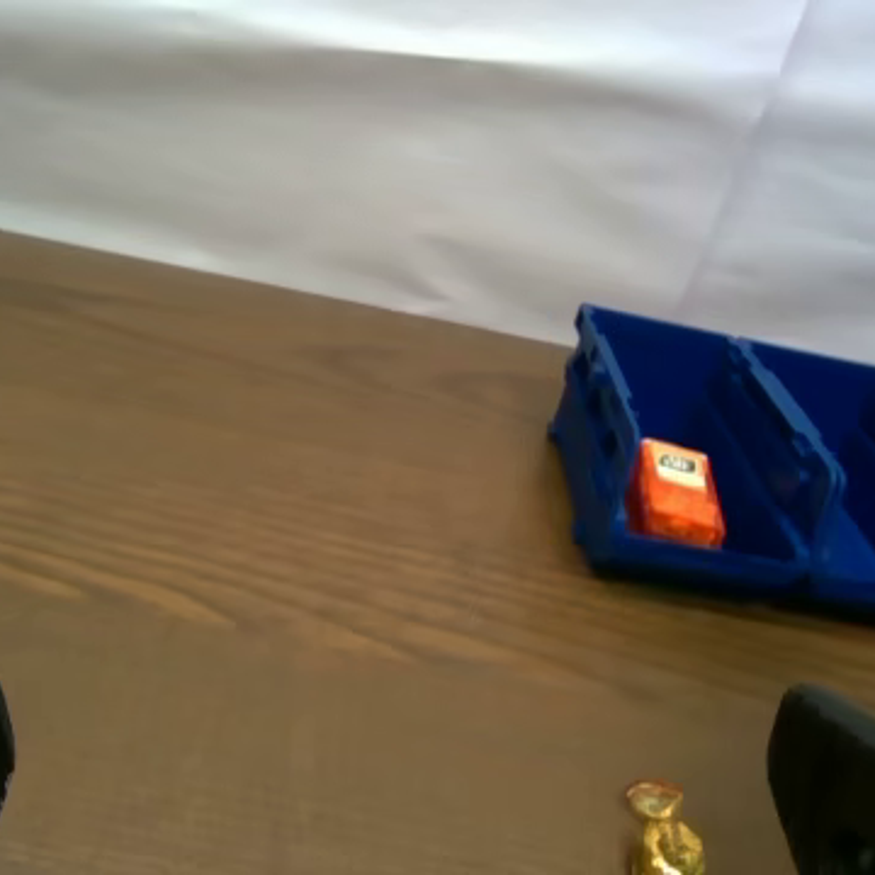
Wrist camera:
(1) Measure the gap from the fingertips to the orange candy.
Solution: 314 mm.
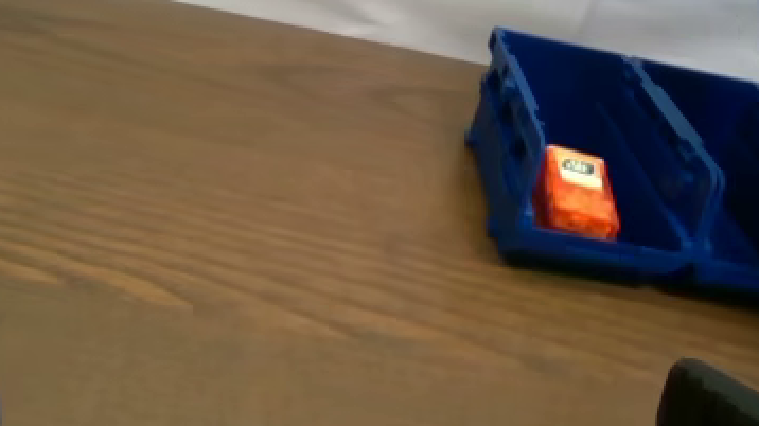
(2) Measure the gap from the fingertips to the orange candy.
Solution: 314 mm.
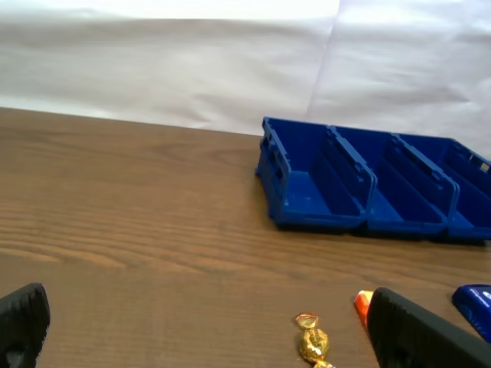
(3) Measure the gap from the fingertips to the gold candy.
Solution: 208 mm.
